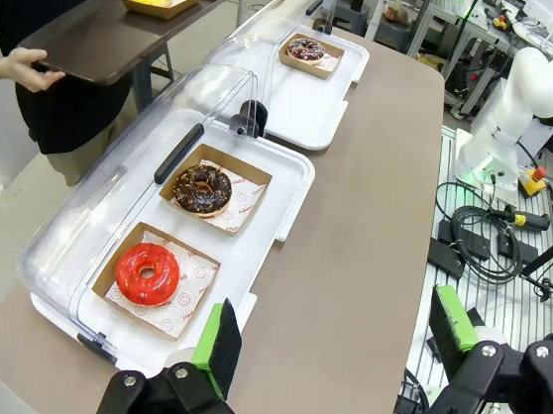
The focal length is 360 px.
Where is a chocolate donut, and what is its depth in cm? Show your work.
Location: (201, 190)
Opposite edges: (173, 191), (231, 191)
Apparent span = 231 - 173 = 58 px
Real span ~ 9.2 cm
Depth = focal length * real span / apparent span = 360 * 9.2 / 58 = 57.1 cm
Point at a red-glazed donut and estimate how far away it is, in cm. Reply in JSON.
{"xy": [154, 290], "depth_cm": 44.1}
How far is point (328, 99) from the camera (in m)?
0.795
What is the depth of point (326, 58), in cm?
87.2
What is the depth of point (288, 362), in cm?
46.3
